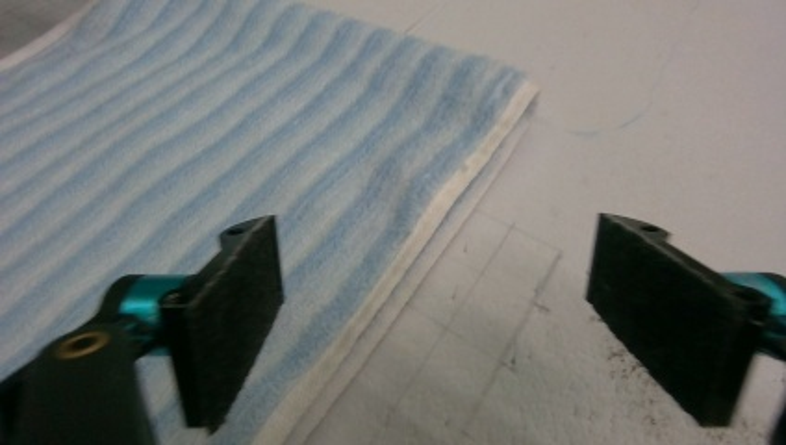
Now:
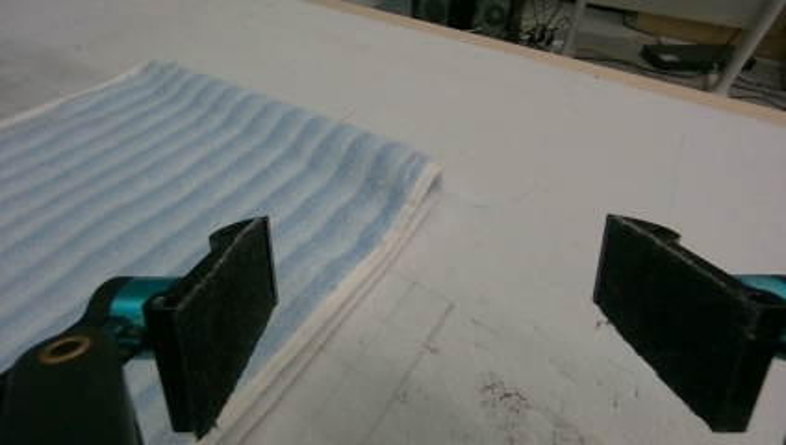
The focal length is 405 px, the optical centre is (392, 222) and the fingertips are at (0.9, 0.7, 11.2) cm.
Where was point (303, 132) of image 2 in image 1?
[362, 48]
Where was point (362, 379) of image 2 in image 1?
[460, 342]
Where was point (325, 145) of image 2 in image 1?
[389, 61]
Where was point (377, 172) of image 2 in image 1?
[457, 89]
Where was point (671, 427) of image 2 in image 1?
out of view
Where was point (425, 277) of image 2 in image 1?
[524, 219]
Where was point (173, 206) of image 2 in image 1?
[218, 142]
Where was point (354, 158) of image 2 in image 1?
[428, 74]
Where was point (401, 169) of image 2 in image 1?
[490, 85]
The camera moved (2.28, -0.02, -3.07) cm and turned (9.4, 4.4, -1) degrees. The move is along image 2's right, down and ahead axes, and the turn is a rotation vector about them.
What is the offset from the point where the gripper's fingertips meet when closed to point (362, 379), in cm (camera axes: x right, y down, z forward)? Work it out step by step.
In image 1: (460, 342)
Lens distortion: small
With the camera's turn undone = (460, 342) rotated by (-9.4, -4.4, 1) degrees = (429, 418)
Disparity in x = 429 - 362 = 67 px
Pixels from centre = 429 - 392 = 37 px
Depth = (focal length × move right - pixels from centre × move ahead) / disparity = (405 × 2.28 - 37 × (-3.07)) / 67 = (923.4 - (-113.59)) / 67 = 1036.99 / 67 = 15.5 cm
Right of the camera = (x - centre x) × depth / focal length = (362 - 392) × 15.5 / 405 = -1.1 cm
Down from the camera = (y - centre y) × depth / focal length = (379 - 222) × 15.5 / 405 = 6.0 cm
From the fingertips = (right, down, depth) - fingertips = (-1.1, 6.0, 15.5) - (0.9, 0.7, 11.2) = (-2.0, 5.3, 4.3) cm
Between the fingers? no
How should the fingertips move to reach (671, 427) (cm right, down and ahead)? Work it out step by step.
In image 1: out of view, so can't triangulate
Estimated depth ≈ 14.3 cm
Right of the camera ≈ 10.0 cm
Down from the camera ≈ 7.4 cm
From the fingertips = (right, down, depth) - fingertips = (10.0, 7.4, 14.3) - (0.9, 0.7, 11.2) = (9.1, 6.7, 3.1) cm
Between the fingers? no
